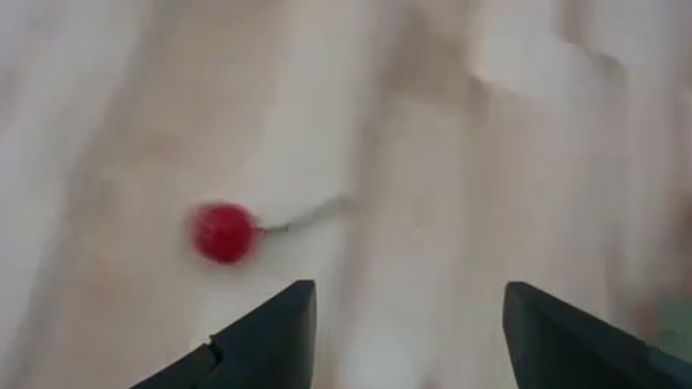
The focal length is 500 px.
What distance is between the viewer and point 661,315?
214 millimetres

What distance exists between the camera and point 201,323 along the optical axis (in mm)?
183

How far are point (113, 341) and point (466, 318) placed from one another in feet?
0.45

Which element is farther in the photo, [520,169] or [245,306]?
[520,169]

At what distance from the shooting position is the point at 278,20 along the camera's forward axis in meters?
0.24

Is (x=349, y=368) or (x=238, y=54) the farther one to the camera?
(x=238, y=54)

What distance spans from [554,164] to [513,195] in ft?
0.10

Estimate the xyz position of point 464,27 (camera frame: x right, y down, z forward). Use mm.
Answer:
(63, -88, 264)

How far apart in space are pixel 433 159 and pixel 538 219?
5.8 centimetres

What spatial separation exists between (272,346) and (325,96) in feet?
0.56

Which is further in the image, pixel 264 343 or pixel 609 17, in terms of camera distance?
pixel 609 17

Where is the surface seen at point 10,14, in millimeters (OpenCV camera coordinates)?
(-137, -73, 210)

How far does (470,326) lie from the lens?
20.6 centimetres

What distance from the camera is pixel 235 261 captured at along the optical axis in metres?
0.18

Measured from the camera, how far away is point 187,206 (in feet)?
0.65

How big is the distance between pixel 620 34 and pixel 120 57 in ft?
0.89

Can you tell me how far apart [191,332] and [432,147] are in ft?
0.43

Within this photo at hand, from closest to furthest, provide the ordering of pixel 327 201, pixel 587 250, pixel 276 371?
1. pixel 276 371
2. pixel 327 201
3. pixel 587 250

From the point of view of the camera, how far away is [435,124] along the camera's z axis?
0.24m

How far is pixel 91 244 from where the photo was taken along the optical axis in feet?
0.61

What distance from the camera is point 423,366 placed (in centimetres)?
19.5

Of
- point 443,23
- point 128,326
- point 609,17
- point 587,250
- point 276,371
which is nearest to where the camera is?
point 276,371

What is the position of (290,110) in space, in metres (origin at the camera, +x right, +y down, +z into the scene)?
(-0.024, -0.037, 0.223)
